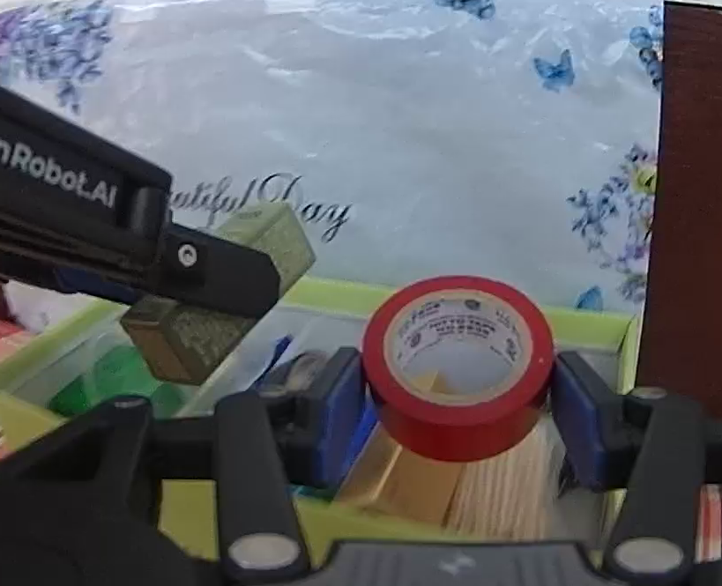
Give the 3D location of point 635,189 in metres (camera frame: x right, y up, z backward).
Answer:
(0.128, 0.047, -0.285)

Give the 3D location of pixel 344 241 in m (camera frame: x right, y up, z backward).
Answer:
(-0.009, 0.028, -0.353)

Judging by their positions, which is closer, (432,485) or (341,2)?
(432,485)

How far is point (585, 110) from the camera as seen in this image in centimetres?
28.0

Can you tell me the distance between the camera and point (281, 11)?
0.318 meters

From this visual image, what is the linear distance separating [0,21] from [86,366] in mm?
277

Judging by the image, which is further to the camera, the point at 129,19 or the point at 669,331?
the point at 129,19

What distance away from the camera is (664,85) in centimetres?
26.2

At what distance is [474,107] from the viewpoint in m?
0.299

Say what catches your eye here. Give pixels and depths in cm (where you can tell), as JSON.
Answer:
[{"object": "red tape roll", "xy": [457, 366]}, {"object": "green box", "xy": [12, 383], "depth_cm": 28.6}]

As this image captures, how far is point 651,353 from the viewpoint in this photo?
0.313 m

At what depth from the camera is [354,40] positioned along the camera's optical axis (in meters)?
0.308

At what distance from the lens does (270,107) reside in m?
0.341

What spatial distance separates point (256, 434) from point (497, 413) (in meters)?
0.053

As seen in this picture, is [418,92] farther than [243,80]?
No

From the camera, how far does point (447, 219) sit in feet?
1.069

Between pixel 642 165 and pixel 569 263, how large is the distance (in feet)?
0.198

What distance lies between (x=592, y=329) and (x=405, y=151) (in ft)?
0.422
